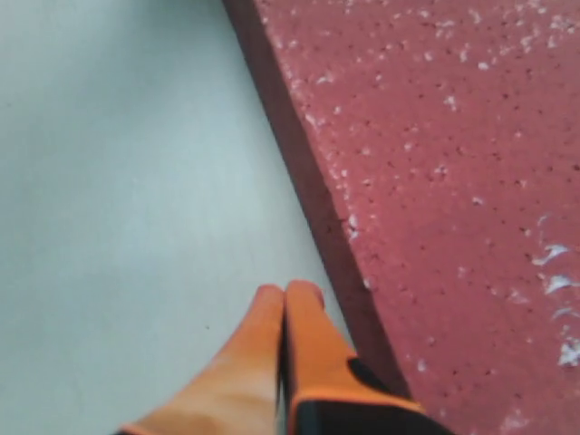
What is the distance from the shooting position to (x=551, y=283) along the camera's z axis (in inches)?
4.51

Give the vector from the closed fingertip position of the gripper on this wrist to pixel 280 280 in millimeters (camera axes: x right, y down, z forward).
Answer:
(-2, -3, 39)

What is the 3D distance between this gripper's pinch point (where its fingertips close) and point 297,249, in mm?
44

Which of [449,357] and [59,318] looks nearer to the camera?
[449,357]

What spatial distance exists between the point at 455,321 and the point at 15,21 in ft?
0.623

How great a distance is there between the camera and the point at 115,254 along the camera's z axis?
158mm

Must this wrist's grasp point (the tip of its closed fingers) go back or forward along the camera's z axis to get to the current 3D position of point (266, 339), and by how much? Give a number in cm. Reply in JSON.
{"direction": "back", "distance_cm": 3.4}

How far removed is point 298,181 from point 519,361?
0.083m

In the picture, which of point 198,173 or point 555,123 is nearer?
point 555,123

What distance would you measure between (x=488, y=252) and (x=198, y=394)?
8.2 cm

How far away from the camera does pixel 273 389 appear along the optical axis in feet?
0.232

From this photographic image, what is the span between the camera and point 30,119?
168mm

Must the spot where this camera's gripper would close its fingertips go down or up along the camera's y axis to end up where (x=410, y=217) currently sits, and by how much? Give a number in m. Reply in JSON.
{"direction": "up", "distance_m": 0.027}

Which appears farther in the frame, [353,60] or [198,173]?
[198,173]

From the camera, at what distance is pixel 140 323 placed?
15.4 cm

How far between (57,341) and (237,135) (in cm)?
9.4

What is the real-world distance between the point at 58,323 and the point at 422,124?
0.134 m

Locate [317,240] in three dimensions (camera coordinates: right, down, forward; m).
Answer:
(0.010, 0.015, 0.155)

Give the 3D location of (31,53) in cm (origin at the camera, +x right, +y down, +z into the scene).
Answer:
(-9.9, -5.6, 17.4)

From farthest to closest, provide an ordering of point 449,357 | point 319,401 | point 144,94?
point 144,94 > point 449,357 > point 319,401

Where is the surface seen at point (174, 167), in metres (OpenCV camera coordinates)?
(-0.042, -0.012, 0.166)

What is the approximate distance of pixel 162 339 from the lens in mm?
153

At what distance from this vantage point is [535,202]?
4.71 inches

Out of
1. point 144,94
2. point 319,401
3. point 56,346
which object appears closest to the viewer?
point 319,401

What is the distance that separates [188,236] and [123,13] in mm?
93

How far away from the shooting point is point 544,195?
0.120 metres

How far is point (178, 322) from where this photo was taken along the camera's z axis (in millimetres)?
154
